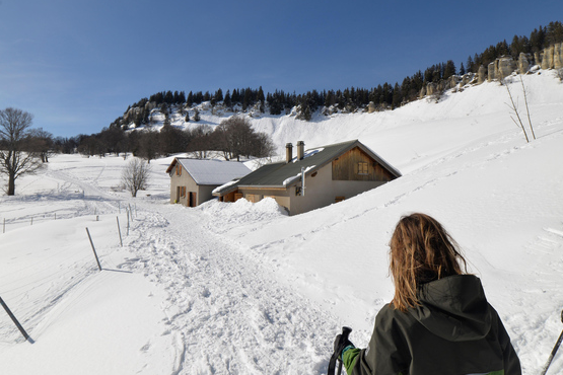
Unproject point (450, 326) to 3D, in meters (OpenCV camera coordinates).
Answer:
(0.89, 0.73, 1.62)

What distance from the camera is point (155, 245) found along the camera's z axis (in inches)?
462

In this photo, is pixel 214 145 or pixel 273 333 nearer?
pixel 273 333

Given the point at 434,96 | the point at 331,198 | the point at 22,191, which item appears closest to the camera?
the point at 331,198

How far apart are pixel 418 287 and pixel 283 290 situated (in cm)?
584

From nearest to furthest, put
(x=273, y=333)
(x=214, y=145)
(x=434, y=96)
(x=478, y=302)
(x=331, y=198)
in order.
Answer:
1. (x=478, y=302)
2. (x=273, y=333)
3. (x=331, y=198)
4. (x=214, y=145)
5. (x=434, y=96)

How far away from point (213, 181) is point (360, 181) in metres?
15.4

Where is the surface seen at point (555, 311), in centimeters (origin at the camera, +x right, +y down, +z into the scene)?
(400, 181, 454)

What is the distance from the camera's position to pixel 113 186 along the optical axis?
42.9 meters

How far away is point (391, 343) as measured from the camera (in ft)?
5.56

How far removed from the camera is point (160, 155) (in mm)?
74589

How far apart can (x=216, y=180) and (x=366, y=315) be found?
2616cm

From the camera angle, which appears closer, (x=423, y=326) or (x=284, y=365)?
(x=423, y=326)

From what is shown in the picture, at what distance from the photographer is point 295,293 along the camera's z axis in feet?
23.0

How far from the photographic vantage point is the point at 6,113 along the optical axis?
3254 cm

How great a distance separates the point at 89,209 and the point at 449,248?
31.5 m

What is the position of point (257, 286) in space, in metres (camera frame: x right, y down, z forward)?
(-0.62, 2.43, 7.44)

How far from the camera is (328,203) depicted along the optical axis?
64.9 ft

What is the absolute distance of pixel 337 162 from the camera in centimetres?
2015

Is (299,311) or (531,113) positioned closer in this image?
(299,311)

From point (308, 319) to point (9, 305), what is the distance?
6820mm

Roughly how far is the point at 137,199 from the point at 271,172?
2060 cm

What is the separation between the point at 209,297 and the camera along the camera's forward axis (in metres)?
6.68
